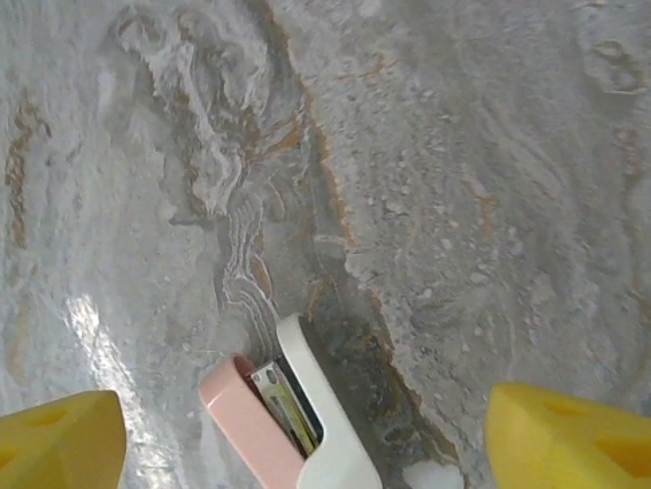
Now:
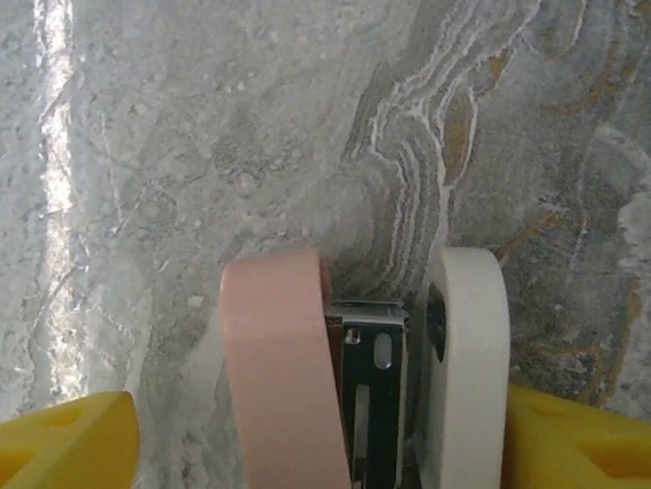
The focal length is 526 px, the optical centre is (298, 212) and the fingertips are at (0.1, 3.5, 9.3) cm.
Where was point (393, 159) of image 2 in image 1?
[240, 300]
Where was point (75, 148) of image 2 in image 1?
[108, 374]
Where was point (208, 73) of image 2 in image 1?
[148, 309]
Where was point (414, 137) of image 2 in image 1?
[243, 286]
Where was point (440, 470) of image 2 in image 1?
[315, 413]
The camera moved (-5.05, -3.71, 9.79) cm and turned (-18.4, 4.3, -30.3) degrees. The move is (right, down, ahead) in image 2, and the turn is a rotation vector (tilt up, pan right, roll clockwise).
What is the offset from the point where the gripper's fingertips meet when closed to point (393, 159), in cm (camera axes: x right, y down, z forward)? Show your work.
Match in image 1: (240, 300)
Lens distortion: small
Corrected for the turn = (240, 300) rotated by (18.4, -4.3, 30.3) degrees = (208, 84)
Parallax in x = 208 - 393 = -185 px
Pixels from centre = 208 - 298 = -90 px
Depth = (focal length * move right - pixels from centre * move ahead) / parallax = (526 * (-5.05) - (-90) * 9.79) / (-185) = (-2656.3 - (-881.1)) / (-185) = -1775.2 / (-185) = 9.6 cm
Right of the camera = (x - centre x) * depth / focal length = (393 - 298) * 9.6 / 526 = 1.7 cm
Down from the camera = (y - centre y) * depth / focal length = (159 - 212) * 9.6 / 526 = -1.0 cm
Offset = (right, down, depth) - fingertips = (1.7, -1.0, 9.6) - (0.1, 3.5, 9.3) = (1.6, -4.5, 0.3) cm
If I closed now, would that point be between the fingertips? no
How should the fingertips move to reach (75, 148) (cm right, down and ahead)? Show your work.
Match in image 1: (108, 374)
Lens distortion: small
Corrected for the turn = (108, 374) rotated by (18.4, -4.3, 30.3) degrees = (53, 81)
Parallax in y = 81 - 148 = -67 px
Pixels from centre = 81 - 212 = -131 px
Depth = (focal length * move down - pixels from centre * move ahead) / parallax = (526 * (-3.71) - (-131) * 9.79) / (-67) = (-1951.46 - (-1282.49)) / (-67) = -668.97 / (-67) = 10.0 cm
Right of the camera = (x - centre x) * depth / focal length = (75 - 298) * 10.0 / 526 = -4.2 cm
Down from the camera = (y - centre y) * depth / focal length = (148 - 212) * 10.0 / 526 = -1.2 cm
Offset = (right, down, depth) - fingertips = (-4.2, -1.2, 10.0) - (0.1, 3.5, 9.3) = (-4.3, -4.7, 0.7) cm
If I closed now, would that point be between the fingertips? no
